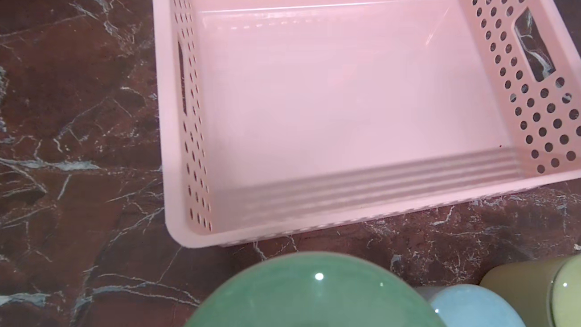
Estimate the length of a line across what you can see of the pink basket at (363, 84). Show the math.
Real size ≈ 34.1 cm
Opposite edges: (158, 85), (580, 59)
Size in pixels = √((580 − 158)² + (85 − 59)²) = 423 px
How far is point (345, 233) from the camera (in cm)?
27.6
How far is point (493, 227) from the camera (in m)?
0.29
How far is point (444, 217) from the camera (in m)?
0.29
